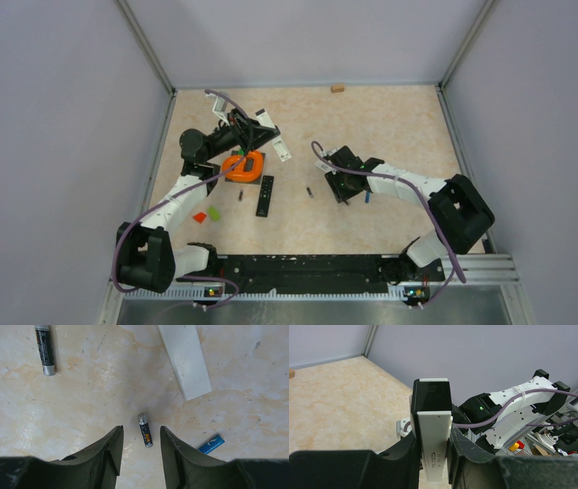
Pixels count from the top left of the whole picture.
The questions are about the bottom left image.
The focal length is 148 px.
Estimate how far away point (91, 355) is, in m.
0.136
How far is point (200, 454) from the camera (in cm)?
8.0
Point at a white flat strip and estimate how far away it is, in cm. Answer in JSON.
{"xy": [185, 359], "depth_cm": 13.2}
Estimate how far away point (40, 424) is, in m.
0.170
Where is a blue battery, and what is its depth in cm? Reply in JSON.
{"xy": [211, 444], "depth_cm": 17.4}
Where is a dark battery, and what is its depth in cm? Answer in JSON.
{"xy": [145, 430], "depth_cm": 16.2}
